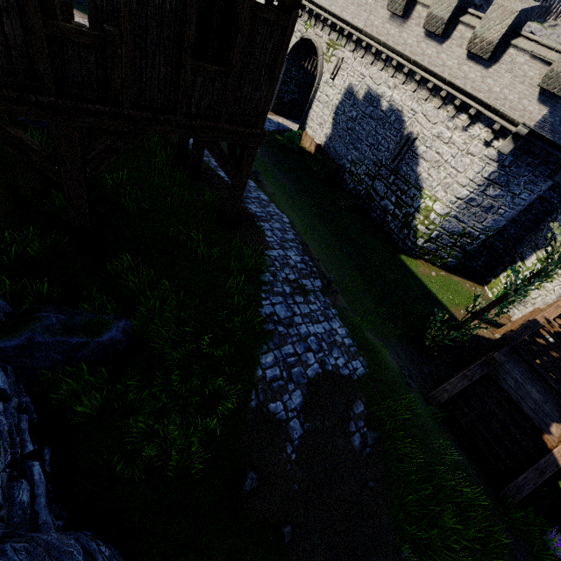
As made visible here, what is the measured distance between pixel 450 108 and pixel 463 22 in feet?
12.0

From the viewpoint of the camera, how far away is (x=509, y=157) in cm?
1403

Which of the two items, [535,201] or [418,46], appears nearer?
[418,46]

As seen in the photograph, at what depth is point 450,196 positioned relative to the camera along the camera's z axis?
16.2m

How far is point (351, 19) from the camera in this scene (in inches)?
729

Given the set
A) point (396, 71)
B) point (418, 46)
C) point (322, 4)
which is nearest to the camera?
point (418, 46)

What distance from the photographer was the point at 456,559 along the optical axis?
6.18m

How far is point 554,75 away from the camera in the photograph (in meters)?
11.4

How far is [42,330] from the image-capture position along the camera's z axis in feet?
13.9

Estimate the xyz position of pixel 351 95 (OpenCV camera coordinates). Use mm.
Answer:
(5071, -13259, 20156)

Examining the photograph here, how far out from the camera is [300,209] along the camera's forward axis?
16188 mm

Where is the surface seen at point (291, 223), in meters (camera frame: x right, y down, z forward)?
(0.43, -2.26, 11.05)

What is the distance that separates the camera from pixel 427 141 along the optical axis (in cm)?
1664

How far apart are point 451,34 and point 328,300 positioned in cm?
1604

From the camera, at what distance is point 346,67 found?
2000 centimetres

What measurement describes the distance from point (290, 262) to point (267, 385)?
160 inches

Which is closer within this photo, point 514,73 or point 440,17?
point 514,73

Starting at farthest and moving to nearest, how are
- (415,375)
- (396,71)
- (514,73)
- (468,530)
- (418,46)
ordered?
(396,71) → (418,46) → (514,73) → (415,375) → (468,530)

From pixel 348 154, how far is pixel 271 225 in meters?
14.5

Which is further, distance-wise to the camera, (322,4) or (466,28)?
(322,4)

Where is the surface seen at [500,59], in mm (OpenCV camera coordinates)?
(10248, -10289, 13039)

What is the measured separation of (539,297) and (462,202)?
765cm

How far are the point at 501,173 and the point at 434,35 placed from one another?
8.25 m
